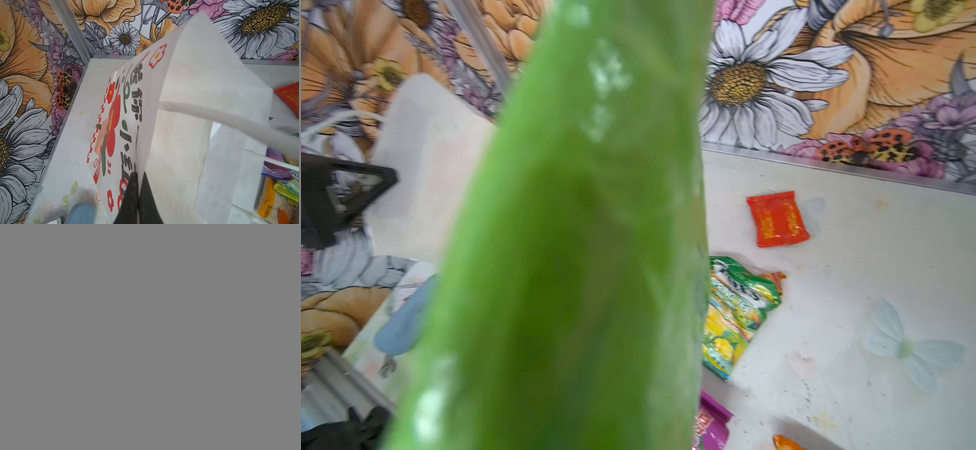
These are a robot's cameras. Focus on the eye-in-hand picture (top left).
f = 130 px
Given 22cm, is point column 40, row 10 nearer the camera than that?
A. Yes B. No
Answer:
B
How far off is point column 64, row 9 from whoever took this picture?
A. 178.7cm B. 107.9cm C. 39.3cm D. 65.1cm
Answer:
C
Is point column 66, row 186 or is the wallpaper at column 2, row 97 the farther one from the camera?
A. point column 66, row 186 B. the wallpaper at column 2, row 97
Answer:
A
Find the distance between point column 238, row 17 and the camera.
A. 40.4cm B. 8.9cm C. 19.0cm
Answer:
A
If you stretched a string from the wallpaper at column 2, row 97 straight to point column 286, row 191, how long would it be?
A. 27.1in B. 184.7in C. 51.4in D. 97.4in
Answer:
A
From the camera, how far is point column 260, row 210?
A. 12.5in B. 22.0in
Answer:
A
